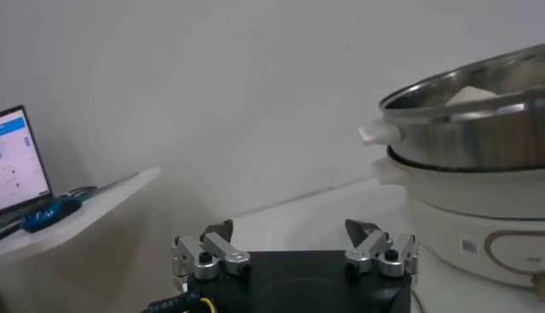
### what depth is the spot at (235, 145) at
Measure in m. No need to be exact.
0.72 meters

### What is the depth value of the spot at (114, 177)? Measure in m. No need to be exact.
0.76 meters

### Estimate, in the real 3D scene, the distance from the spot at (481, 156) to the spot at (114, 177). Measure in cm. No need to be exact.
81 centimeters

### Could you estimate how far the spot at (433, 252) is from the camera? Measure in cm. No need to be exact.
38 centimeters

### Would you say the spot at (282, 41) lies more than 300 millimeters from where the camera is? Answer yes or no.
yes

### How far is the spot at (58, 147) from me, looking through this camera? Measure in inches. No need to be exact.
29 inches

